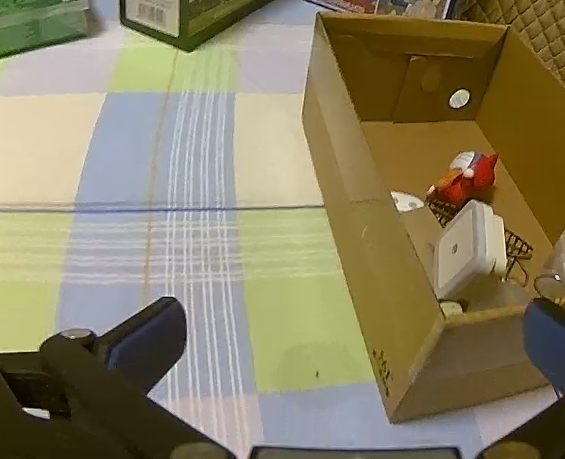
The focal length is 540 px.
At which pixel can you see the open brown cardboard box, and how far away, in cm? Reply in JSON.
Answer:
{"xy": [348, 161], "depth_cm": 38.3}

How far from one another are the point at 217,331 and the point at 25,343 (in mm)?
145

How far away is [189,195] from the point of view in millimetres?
471

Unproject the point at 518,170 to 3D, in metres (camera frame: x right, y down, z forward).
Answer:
(0.242, -0.058, 0.509)

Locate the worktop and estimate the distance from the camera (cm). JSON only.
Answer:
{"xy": [32, 161], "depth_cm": 47.7}

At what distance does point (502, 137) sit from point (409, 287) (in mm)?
324

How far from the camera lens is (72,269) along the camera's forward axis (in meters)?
0.406

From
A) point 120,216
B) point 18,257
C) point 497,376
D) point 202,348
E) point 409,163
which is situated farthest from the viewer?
point 409,163

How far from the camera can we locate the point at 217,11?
0.633 m

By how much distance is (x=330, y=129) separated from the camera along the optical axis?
1.417ft

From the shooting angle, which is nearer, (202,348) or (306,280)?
(202,348)

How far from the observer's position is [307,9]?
736 millimetres

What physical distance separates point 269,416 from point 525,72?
0.399 m

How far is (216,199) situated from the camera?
47.3 centimetres

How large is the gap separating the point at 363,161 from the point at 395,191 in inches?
6.30

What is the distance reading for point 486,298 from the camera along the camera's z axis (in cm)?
38.1

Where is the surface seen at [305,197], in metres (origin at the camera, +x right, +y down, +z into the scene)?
(0.021, -0.029, 0.485)

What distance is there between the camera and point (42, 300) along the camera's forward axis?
382 mm

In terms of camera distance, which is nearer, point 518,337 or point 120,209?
point 518,337
